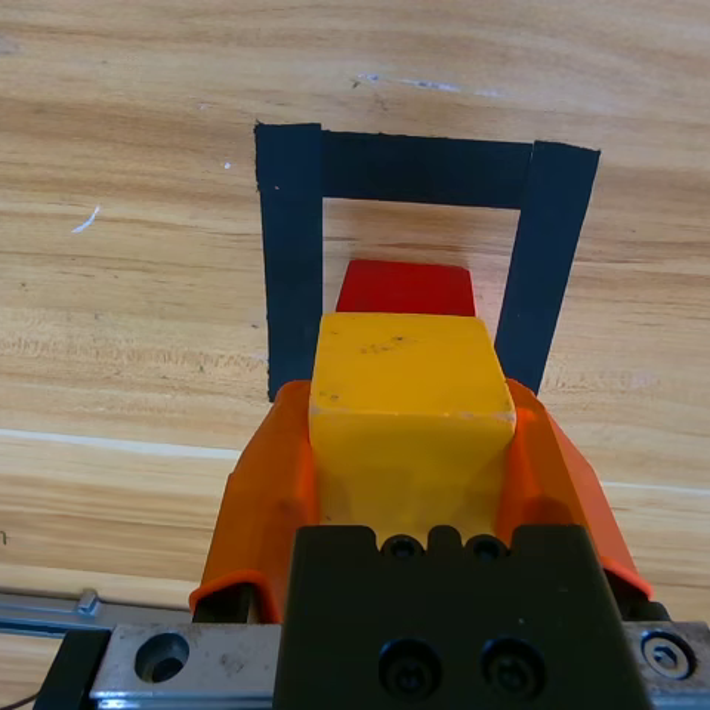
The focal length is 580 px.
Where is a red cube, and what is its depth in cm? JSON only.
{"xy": [407, 289], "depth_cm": 18.2}
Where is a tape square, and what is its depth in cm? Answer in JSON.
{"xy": [292, 266], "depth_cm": 19.6}
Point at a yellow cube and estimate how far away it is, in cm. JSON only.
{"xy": [408, 401], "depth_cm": 11.5}
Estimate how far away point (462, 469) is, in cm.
11.8
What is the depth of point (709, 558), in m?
0.26
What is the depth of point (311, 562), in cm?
7.7
